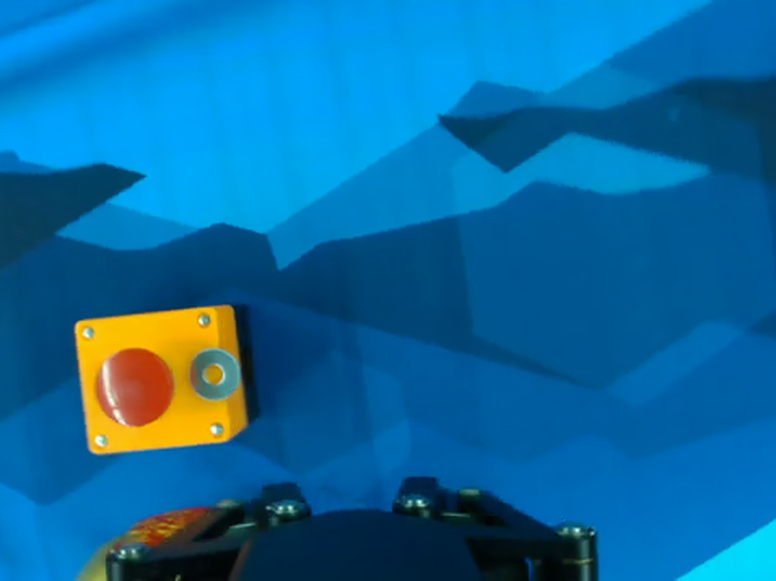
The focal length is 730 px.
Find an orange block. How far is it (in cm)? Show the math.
Location: (160, 358)
Opposite edges: (155, 312), (169, 446)
Apparent size = sqrt((169 - 155)^2 + (446 - 312)^2) = 135 px
Actual size ≈ 7.3 cm
Distance = focal length * actual size / apparent size = 730 * 7.3 / 135 = 39.5 cm
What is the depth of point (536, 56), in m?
0.41
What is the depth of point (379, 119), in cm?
43.1
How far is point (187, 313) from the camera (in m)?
0.40
